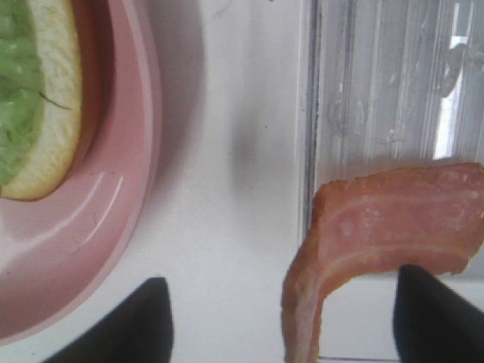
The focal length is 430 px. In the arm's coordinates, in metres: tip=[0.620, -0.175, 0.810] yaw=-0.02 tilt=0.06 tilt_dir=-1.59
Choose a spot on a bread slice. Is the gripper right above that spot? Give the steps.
Bread slice: pixel (50, 155)
Spot straight below the gripper: (272, 202)
Offset right in the image ≈ -0.077 m
Offset up in the image ≈ 0.027 m
Image right, in the arm's axes = (cos(yaw), sin(yaw)) = (cos(-0.02), sin(-0.02)) = (1.000, -0.020)
Image up, in the arm's axes = (-sin(yaw), cos(yaw)) = (0.020, 1.000)
Move = offset right × image right + offset up × image up = -0.077 × (1.000, -0.020) + 0.027 × (0.020, 1.000) = (-0.076, 0.029) m
Target = tip + move = (0.620, -0.175) + (-0.076, 0.029) = (0.544, -0.146) m
Distance to move = √((-0.076)² + 0.029²) = 0.081 m
Lined up (within 0.02 m)? 0.081 ≥ 0.02, so no
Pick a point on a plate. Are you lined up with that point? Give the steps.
Plate: pixel (64, 240)
Spot straight below the gripper: (272, 202)
Offset right in the image ≈ -0.088 m
Offset up in the image ≈ -0.017 m
Image right, in the arm's axes = (cos(yaw), sin(yaw)) = (cos(-0.02), sin(-0.02)) = (1.000, -0.020)
Image up, in the arm's axes = (-sin(yaw), cos(yaw)) = (0.020, 1.000)
Move = offset right × image right + offset up × image up = -0.088 × (1.000, -0.020) + (-0.017) × (0.020, 1.000) = (-0.088, -0.015) m
Target = tip + move = (0.620, -0.175) + (-0.088, -0.015) = (0.532, -0.190) m
Distance to move = √((-0.088)² + (-0.015)²) = 0.089 m
Lined up (within 0.02 m)? 0.089 ≥ 0.02, so no
